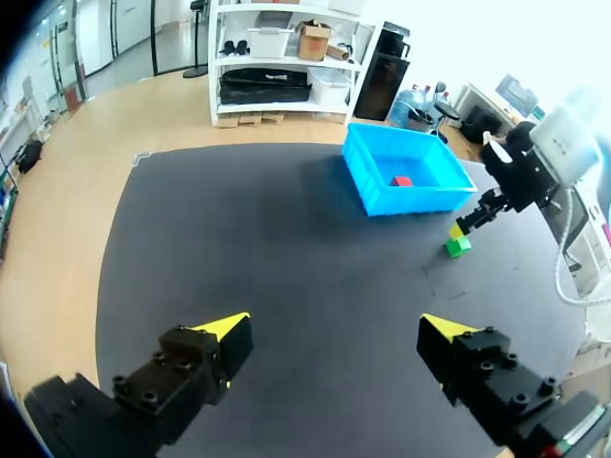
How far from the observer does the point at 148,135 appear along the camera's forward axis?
58.21 inches

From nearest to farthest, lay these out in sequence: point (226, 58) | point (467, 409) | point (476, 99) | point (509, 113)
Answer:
1. point (467, 409)
2. point (226, 58)
3. point (509, 113)
4. point (476, 99)

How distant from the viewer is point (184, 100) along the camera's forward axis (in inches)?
71.44

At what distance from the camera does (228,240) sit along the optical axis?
1.010ft

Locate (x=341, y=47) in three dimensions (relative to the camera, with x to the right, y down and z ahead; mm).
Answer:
(234, -1441, 1411)

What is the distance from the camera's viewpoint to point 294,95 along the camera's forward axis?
160.0 centimetres

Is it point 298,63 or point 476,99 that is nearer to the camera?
point 298,63

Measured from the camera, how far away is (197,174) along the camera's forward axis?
0.368 metres

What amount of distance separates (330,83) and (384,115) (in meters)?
0.707

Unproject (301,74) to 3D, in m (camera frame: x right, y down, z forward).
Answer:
(-0.076, -1.293, 1.633)

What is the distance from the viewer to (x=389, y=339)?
0.256 meters

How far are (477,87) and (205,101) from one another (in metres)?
2.850

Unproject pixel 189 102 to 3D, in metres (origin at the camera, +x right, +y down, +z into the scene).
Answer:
(-1.149, -1.197, 1.794)

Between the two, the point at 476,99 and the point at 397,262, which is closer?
the point at 397,262

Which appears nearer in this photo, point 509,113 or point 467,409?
point 467,409

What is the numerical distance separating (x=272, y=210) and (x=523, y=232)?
63.6 centimetres

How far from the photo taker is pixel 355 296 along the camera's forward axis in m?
0.285

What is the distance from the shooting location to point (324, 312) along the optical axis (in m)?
0.270

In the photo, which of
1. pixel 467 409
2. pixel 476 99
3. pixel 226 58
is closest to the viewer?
pixel 467 409

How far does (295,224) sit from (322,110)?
1.655 m

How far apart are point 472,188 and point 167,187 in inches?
21.57

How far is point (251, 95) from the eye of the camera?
1514mm

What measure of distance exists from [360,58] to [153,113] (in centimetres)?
190.5
